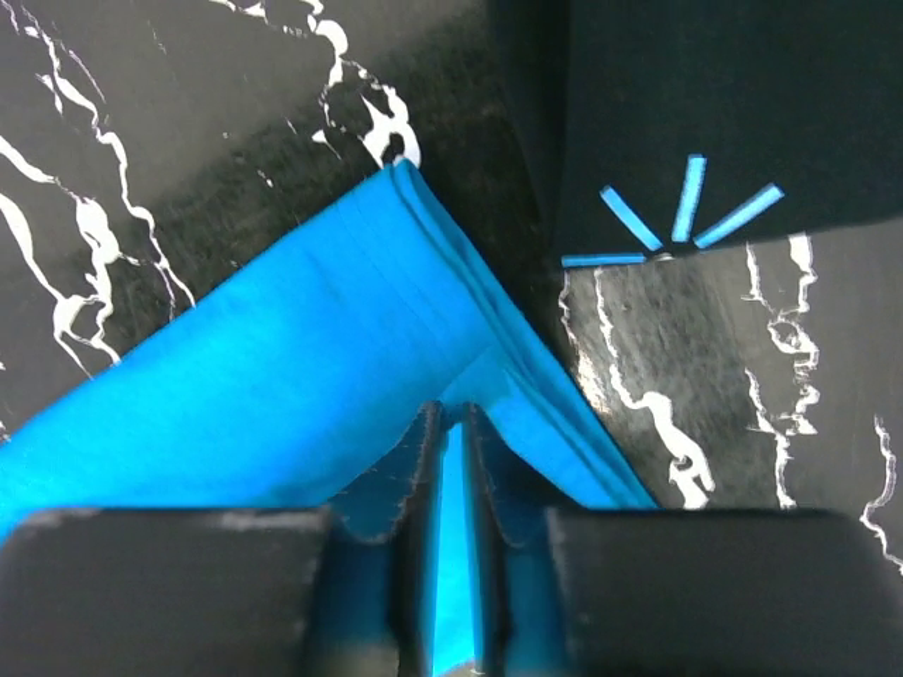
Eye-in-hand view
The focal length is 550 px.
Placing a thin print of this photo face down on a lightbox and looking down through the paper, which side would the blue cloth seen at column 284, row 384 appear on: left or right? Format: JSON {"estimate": "right"}
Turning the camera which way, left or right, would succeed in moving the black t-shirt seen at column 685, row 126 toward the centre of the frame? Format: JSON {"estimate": "right"}
